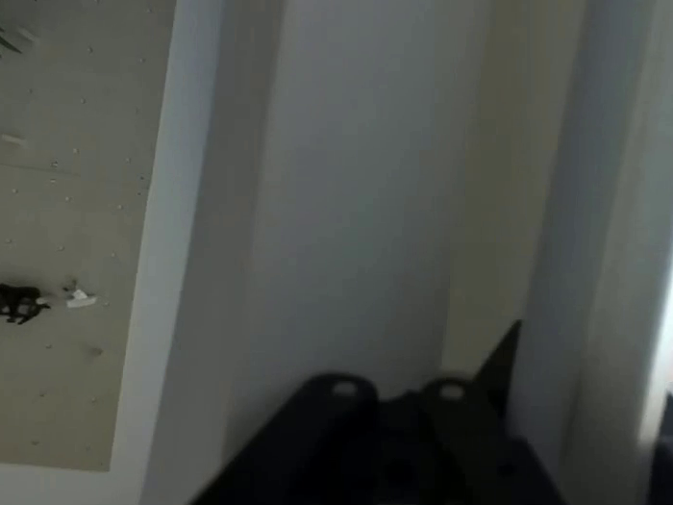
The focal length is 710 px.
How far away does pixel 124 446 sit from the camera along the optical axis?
87.84 inches

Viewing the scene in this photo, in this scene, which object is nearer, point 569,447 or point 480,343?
point 569,447

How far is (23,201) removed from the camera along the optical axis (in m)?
2.10

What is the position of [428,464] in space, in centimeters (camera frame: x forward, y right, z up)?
(11.1, 1.5, -3.4)

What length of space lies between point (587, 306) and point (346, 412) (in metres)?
0.04

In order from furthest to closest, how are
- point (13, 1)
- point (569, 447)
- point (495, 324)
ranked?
point (13, 1) > point (495, 324) > point (569, 447)

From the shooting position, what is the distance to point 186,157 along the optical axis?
217.5 cm

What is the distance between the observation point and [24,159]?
208.5 cm

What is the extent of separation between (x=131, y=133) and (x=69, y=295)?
50.8 centimetres

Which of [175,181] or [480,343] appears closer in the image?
[480,343]

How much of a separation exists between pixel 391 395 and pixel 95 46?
2132 mm

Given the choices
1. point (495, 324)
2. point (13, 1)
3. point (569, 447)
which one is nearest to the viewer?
point (569, 447)

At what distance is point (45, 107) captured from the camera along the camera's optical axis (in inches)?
81.62

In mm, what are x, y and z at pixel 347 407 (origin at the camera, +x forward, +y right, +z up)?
(118, 2, -26)

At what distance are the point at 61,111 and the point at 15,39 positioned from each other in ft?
0.68

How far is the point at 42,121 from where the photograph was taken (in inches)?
81.77

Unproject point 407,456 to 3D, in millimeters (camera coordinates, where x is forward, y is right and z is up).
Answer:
(109, 11, -32)

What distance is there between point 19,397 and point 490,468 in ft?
7.62

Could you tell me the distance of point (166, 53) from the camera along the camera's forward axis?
83.78 inches

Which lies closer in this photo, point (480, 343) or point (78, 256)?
point (480, 343)

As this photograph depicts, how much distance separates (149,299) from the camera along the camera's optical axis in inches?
86.78

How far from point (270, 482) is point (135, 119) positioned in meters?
2.15

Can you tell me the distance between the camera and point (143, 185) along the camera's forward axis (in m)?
2.16
